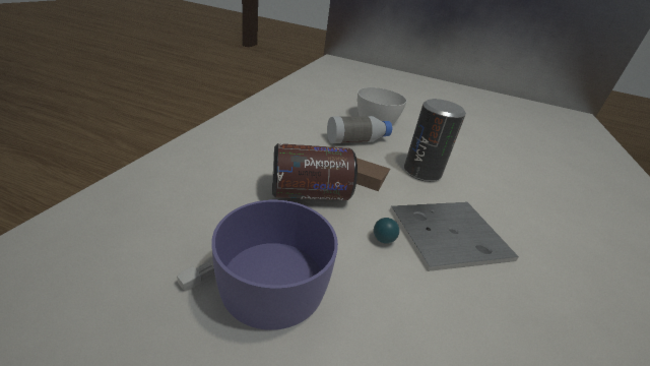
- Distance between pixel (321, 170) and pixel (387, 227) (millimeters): 110
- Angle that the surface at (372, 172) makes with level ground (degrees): 14
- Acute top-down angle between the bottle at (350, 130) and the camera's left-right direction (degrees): 19
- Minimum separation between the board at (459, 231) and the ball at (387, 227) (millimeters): 18
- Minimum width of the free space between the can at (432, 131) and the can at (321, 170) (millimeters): 121
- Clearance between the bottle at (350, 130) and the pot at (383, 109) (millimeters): 32
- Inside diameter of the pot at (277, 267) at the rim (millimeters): 111
